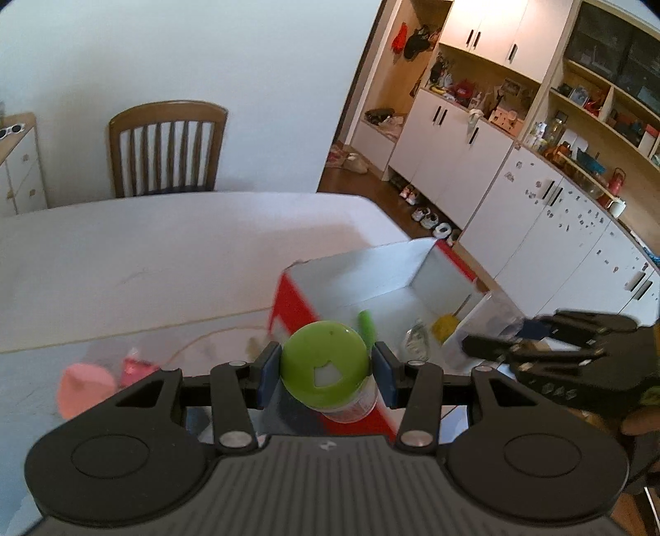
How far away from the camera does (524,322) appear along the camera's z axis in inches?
8.27

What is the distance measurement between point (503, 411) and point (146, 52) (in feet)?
3.90

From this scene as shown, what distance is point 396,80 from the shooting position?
2604 mm

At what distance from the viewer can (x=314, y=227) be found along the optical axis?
0.59 meters

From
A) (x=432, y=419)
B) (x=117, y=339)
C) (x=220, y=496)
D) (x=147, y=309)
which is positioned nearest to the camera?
(x=220, y=496)

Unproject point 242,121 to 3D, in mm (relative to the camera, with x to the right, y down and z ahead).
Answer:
(-329, -612, 1082)

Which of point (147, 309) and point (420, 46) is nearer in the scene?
point (147, 309)

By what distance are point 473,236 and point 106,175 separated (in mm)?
2210

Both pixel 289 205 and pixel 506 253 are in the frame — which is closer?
pixel 289 205

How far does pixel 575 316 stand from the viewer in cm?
19.1

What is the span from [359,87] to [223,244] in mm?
2889

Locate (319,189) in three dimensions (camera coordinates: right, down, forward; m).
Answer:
(-0.050, -0.686, 2.375)

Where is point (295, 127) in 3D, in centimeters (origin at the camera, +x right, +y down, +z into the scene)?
(-13.1, -63.6, 121.1)

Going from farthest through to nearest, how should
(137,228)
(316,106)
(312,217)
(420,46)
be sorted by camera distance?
(420,46) > (316,106) > (312,217) > (137,228)

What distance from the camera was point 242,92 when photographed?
3.242 ft

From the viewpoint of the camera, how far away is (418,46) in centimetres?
228.4

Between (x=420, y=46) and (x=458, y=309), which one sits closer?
(x=458, y=309)

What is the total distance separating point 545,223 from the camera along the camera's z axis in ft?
5.07

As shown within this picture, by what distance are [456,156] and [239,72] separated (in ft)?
5.58

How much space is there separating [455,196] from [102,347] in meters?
2.30

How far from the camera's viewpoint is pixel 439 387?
0.09m

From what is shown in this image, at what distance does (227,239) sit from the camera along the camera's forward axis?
0.49 m

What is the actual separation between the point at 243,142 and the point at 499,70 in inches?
79.37
